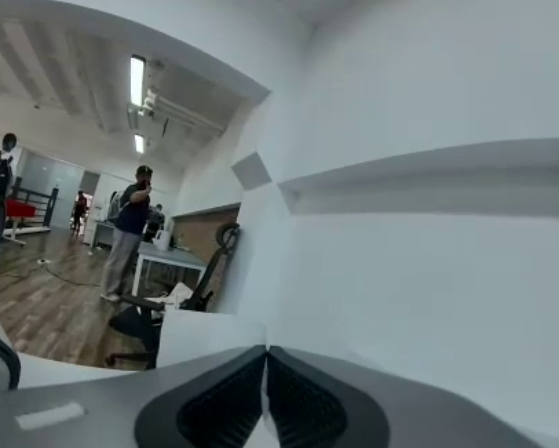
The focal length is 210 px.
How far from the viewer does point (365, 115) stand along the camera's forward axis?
88.0 centimetres

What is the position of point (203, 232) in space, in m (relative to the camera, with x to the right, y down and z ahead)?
(-1.226, 0.120, 3.222)

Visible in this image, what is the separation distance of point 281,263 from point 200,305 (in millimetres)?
589

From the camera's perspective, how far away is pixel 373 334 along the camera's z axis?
0.724 meters

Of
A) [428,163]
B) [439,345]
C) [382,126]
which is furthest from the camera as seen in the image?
[382,126]

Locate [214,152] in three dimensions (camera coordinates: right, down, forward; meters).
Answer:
(-1.145, -1.282, 3.544)

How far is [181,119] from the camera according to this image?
10.502ft

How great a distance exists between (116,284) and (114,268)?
21.0 centimetres

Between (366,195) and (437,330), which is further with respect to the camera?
(366,195)

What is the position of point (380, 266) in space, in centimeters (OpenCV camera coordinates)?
(42.2, 17.1, 80.6)

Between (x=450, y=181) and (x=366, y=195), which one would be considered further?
(x=366, y=195)

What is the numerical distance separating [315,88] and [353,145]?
701mm

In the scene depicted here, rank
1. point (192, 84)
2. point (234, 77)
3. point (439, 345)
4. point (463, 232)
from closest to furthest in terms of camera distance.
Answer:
point (439, 345) < point (463, 232) < point (234, 77) < point (192, 84)

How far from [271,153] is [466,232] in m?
1.106

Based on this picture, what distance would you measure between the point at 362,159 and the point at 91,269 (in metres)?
4.159

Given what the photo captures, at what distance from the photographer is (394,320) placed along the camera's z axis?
2.238ft

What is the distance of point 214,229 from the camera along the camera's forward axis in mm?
2826

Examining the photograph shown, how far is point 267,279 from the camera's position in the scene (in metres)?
1.269

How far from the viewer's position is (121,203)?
7.241 ft

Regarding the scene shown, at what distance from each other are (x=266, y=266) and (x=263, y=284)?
114 mm

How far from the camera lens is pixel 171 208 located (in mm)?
6086

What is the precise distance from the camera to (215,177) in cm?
291.0

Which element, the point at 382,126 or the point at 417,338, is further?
the point at 382,126
